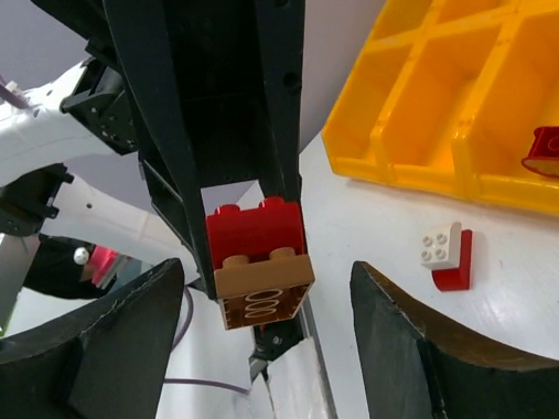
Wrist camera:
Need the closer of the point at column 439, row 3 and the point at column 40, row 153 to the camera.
point at column 40, row 153
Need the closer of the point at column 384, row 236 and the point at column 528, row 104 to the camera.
point at column 528, row 104
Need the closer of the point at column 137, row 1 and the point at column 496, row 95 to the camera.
point at column 137, row 1
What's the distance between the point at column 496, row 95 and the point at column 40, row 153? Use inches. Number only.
16.4
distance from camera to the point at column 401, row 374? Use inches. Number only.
3.2
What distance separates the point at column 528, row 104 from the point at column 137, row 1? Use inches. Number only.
15.7
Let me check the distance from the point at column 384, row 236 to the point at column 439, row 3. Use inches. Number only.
11.4
